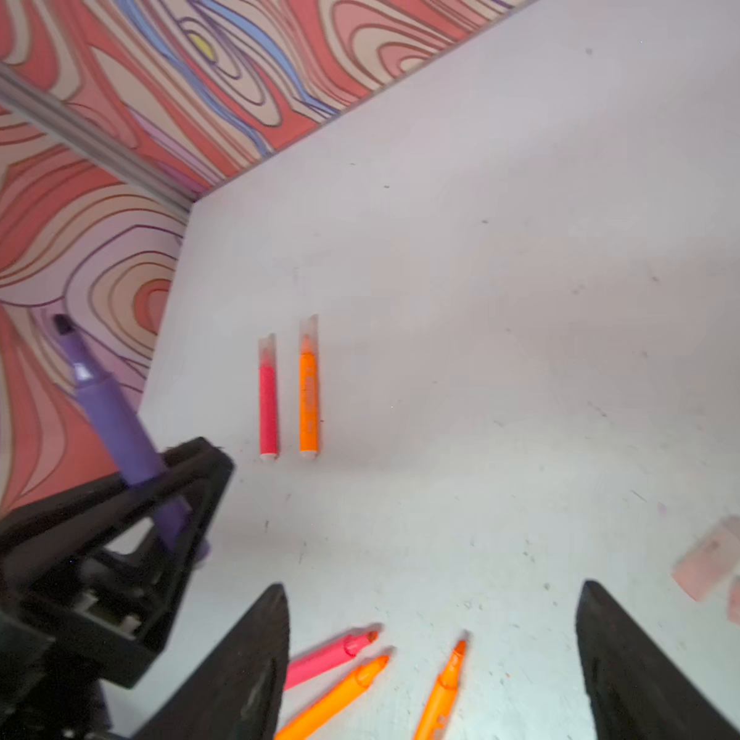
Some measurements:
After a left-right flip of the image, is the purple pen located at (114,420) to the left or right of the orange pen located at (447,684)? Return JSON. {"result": "right"}
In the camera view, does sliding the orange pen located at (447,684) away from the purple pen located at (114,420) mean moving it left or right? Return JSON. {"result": "right"}
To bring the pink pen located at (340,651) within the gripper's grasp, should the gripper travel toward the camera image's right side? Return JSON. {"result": "no"}
